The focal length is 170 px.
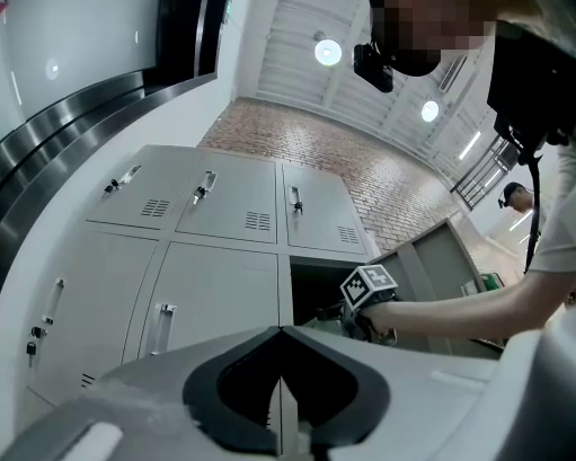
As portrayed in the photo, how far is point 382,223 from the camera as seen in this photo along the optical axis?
138.6 centimetres

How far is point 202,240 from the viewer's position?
36.7 cm

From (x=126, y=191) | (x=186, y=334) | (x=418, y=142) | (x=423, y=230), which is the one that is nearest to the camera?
(x=186, y=334)

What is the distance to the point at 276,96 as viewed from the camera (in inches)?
124.40

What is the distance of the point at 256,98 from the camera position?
121.79 inches

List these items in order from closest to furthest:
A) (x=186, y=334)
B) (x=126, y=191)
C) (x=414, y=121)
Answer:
(x=186, y=334)
(x=126, y=191)
(x=414, y=121)

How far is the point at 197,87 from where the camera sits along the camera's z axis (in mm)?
1021

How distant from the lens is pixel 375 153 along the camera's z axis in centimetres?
267.3

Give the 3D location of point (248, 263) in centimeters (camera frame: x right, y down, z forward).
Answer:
(-8.8, 7.4, 37.1)

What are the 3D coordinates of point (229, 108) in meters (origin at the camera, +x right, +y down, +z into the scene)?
(-0.884, -1.943, 2.278)

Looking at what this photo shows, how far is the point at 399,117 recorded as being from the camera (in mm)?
3629

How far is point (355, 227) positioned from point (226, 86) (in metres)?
2.735

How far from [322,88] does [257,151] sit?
125.52 inches

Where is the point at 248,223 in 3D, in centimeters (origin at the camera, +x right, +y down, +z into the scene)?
(-10.4, -1.8, 44.1)

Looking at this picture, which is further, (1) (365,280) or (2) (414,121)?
(2) (414,121)

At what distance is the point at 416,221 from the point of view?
1652 mm

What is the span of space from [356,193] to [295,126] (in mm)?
1515

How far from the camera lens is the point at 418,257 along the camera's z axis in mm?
369

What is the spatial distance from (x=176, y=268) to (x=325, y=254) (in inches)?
14.48

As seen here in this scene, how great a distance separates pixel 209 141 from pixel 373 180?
1846 millimetres

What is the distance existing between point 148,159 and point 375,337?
87.0 centimetres

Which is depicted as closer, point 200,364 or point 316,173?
point 200,364

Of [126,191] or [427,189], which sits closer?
[126,191]
